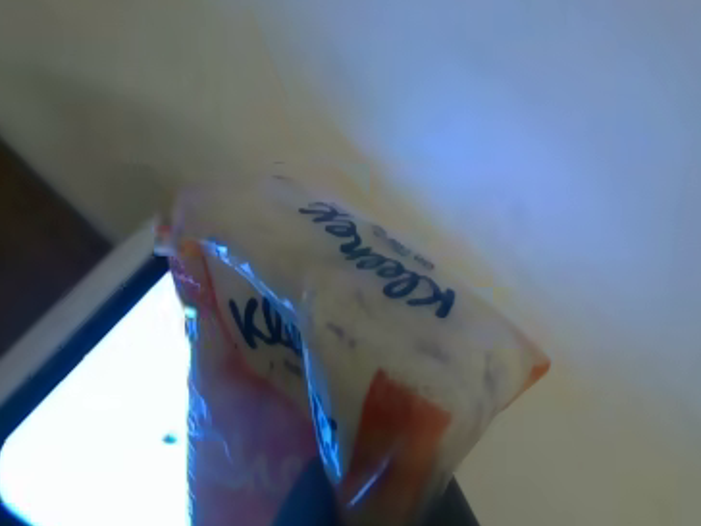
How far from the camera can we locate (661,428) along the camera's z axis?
0.669 ft

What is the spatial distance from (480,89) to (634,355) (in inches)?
3.80

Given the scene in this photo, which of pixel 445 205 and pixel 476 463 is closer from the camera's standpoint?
pixel 445 205

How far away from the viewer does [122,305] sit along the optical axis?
160 mm

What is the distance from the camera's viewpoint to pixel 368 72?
18.3cm

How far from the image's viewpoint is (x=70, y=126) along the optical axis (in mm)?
239

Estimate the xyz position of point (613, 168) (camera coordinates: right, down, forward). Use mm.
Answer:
(72, -26, 169)

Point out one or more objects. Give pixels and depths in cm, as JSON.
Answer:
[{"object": "white barcode scanner", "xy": [83, 467], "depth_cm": 14.1}, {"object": "pale wall", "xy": [678, 147], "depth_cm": 16.0}]

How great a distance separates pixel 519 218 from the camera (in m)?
0.187

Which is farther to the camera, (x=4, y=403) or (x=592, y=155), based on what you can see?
(x=592, y=155)

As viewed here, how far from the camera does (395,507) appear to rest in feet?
0.221

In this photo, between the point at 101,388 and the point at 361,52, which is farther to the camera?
the point at 361,52

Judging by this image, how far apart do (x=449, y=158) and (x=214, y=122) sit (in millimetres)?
82

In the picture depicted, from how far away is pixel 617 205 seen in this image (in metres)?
0.173

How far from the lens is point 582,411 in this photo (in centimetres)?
21.3

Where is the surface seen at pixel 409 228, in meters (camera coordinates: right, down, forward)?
(0.019, -0.011, 0.203)

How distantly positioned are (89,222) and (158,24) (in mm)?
94
